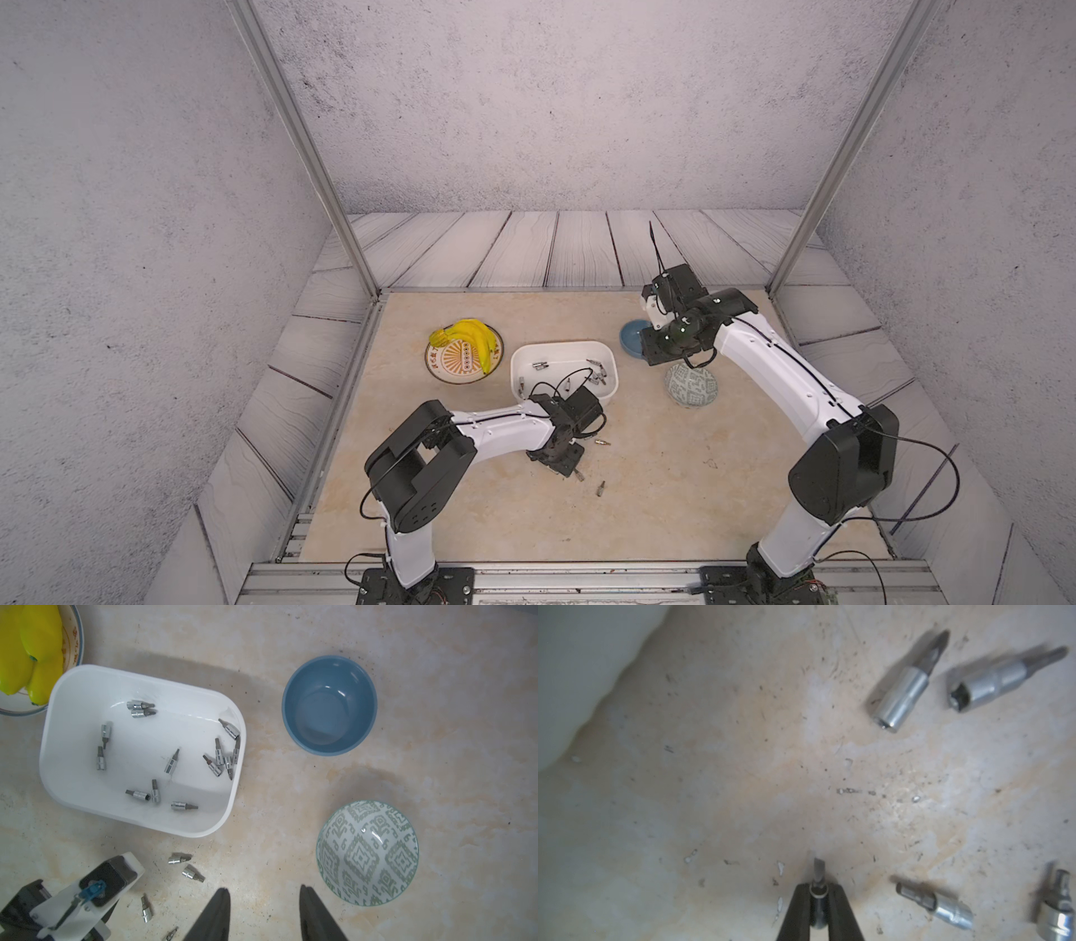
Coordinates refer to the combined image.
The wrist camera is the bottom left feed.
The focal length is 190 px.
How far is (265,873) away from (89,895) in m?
0.20

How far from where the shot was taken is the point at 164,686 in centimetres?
22.9

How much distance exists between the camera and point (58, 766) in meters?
0.23

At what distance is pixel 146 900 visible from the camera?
29.5 cm

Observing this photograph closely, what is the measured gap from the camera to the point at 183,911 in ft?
0.96

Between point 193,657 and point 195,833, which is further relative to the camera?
point 193,657

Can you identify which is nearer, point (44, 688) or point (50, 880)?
point (44, 688)

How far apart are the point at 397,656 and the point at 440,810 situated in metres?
0.21

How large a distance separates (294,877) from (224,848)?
112mm

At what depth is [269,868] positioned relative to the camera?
0.930 ft

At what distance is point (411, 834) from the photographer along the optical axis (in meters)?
0.22

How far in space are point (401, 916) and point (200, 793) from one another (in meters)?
0.34

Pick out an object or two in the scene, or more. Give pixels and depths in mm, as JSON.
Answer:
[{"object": "white rounded plastic box", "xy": [76, 691], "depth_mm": 237}]

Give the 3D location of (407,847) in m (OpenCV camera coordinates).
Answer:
(0.171, 0.074, 0.226)

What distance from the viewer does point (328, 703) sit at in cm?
27.1

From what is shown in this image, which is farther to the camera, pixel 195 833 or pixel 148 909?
pixel 148 909

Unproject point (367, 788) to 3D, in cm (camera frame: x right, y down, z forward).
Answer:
(14.8, 1.0, 27.4)

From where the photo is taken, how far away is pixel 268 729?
281mm
